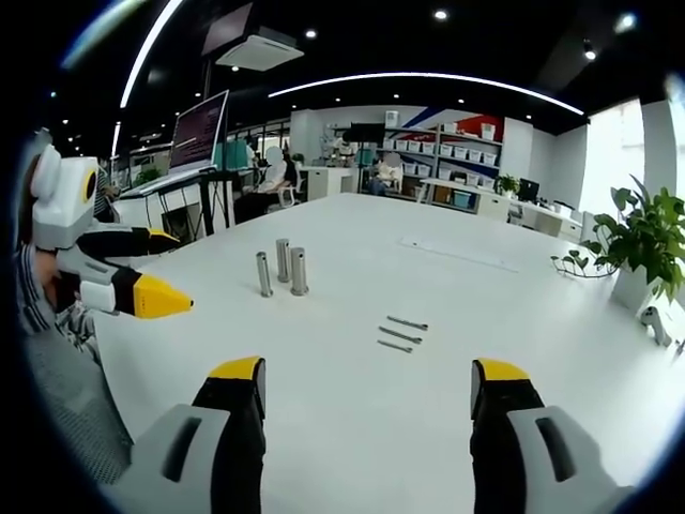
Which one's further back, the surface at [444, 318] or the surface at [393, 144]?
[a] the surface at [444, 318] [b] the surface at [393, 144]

b

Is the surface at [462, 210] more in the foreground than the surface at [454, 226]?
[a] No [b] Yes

a

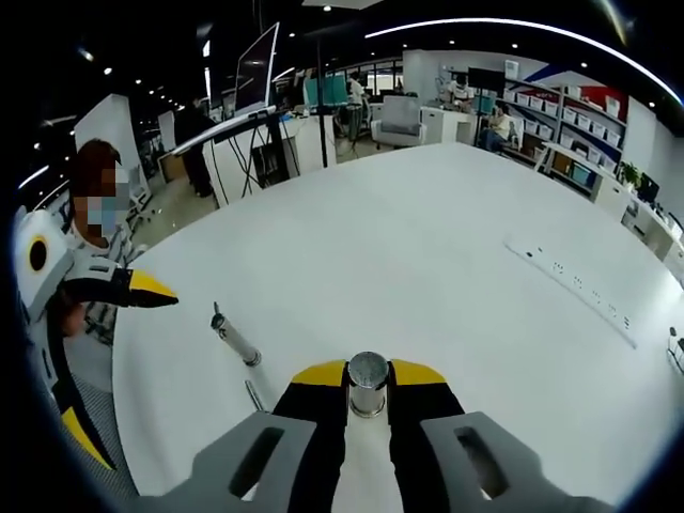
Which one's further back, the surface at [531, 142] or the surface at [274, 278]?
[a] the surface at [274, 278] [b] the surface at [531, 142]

b

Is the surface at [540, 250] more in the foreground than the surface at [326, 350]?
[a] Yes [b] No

b

